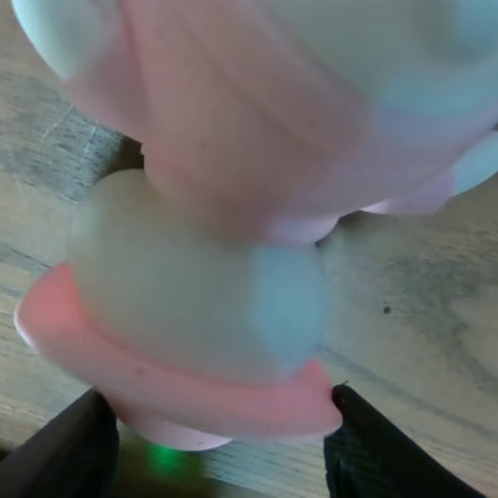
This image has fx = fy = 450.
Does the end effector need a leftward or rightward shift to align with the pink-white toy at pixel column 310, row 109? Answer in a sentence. To bring the tool in line with the pink-white toy at pixel column 310, row 109, nudge it right.
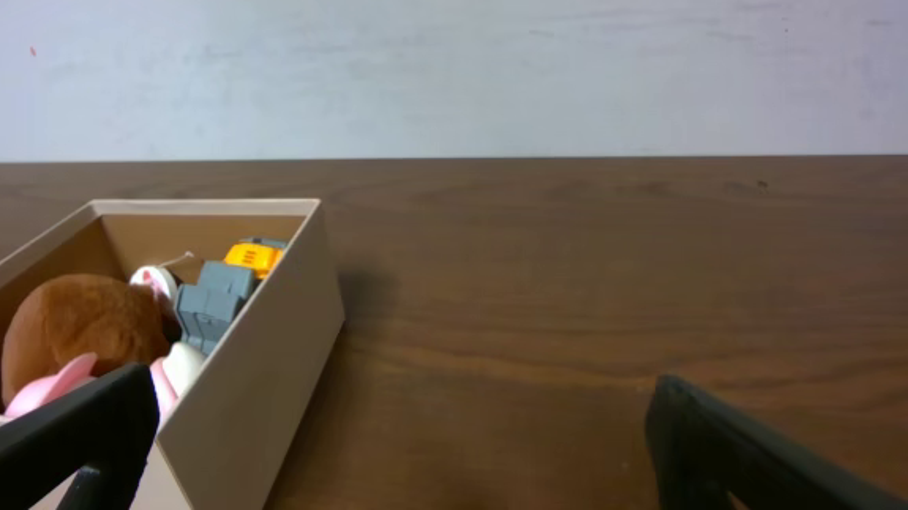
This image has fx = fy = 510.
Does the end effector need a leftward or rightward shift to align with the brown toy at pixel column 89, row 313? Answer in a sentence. To bring the tool in line with the brown toy at pixel column 89, row 313, nudge it left.
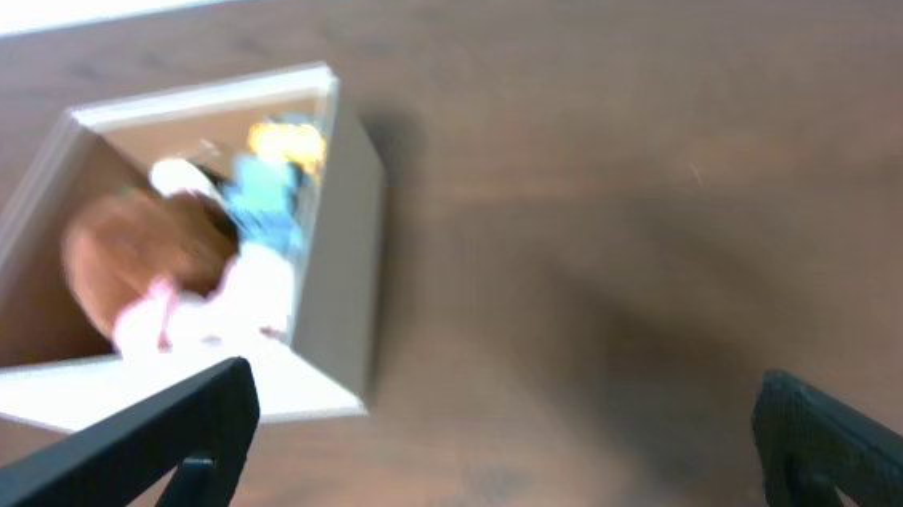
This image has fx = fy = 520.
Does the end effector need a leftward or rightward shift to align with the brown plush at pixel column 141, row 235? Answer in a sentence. To bring the tool in line with the brown plush at pixel column 141, row 235, nudge it left.
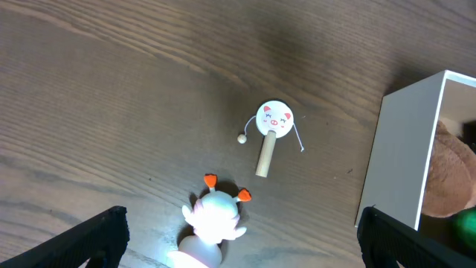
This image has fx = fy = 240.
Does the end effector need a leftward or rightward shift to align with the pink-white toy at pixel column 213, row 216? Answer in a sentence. To bring the tool in line with the pink-white toy at pixel column 213, row 216, nudge it left.
